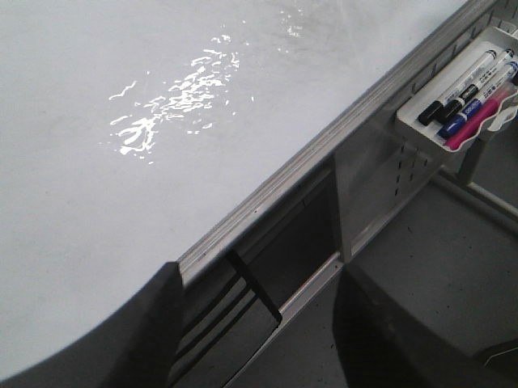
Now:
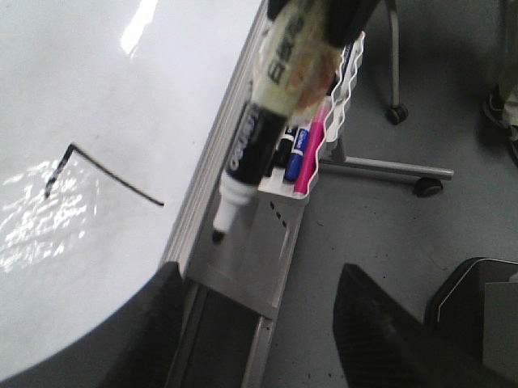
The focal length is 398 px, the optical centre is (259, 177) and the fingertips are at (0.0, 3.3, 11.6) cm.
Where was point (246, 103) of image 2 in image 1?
[464, 30]
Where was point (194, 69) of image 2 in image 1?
out of view
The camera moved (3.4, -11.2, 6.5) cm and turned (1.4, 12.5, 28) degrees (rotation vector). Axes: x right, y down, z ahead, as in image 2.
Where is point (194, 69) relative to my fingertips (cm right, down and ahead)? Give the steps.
Same point in image 1: out of view, so can't triangulate
Estimated depth ≈ 30.1 cm
Right of the camera = (x − centre x) × depth ÷ focal length = (194 − 259) × 30.1 ÷ 398 = -4.9 cm
Down from the camera = (y − centre y) × depth ÷ focal length = (69 − 177) × 30.1 ÷ 398 = -8.2 cm
Offset = (right, down, depth) − fingertips = (-4.9, -8.2, 30.1) − (0.0, 3.3, 11.6) = (-4.9, -11.5, 18.5) cm
Between the fingers? no
